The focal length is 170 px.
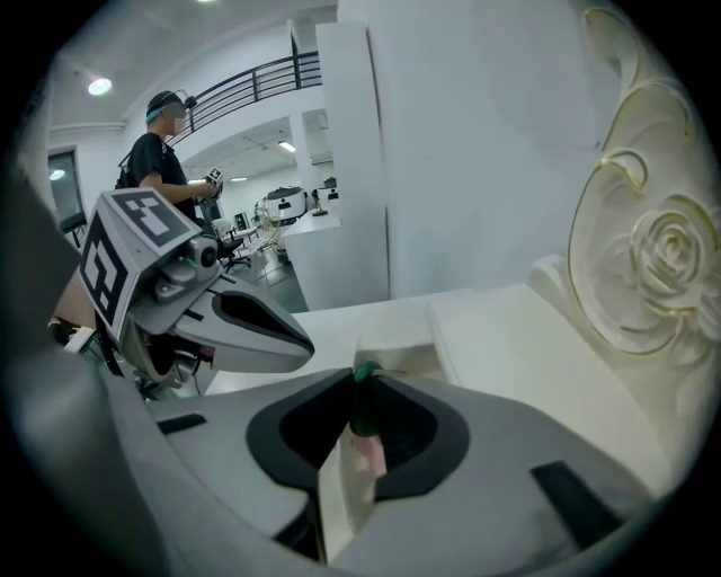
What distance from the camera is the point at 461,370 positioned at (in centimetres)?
9.1

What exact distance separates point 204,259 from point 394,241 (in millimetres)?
794

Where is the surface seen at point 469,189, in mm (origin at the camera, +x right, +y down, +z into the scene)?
(188, -167, 244)

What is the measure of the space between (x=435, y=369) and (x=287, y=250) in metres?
0.978

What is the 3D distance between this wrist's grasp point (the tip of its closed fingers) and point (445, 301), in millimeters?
100

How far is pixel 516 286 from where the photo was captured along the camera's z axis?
0.149m

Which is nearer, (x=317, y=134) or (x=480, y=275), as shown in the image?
(x=480, y=275)

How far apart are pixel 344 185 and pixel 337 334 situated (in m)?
0.787

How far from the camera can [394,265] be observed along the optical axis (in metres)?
0.898

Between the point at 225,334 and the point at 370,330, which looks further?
the point at 370,330

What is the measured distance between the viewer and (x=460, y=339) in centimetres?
10.9

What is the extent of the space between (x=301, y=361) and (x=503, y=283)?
0.278m

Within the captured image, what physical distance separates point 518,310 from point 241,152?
5007 millimetres

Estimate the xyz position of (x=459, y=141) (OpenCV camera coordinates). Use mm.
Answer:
(176, -259, 225)

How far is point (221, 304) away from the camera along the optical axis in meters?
0.111

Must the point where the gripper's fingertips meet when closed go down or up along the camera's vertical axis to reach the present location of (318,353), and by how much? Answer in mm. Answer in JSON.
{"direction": "down", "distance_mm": 38}

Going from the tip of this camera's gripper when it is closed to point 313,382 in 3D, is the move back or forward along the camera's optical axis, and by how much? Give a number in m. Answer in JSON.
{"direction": "back", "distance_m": 0.026}

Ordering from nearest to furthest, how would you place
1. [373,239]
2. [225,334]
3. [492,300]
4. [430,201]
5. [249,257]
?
[225,334], [492,300], [430,201], [373,239], [249,257]

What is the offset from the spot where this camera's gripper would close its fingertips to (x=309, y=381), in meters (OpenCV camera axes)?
(-0.020, -0.002, -0.025)

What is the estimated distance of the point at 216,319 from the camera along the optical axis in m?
0.096

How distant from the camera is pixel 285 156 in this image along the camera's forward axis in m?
3.367

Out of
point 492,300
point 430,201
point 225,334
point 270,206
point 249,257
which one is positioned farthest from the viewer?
point 249,257

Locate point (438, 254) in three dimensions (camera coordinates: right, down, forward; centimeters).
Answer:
(19.6, -8.0, 40.4)

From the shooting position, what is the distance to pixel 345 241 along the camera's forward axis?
940 mm

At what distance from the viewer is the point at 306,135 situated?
252.6cm

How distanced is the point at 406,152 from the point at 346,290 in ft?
2.751

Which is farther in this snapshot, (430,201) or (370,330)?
(430,201)
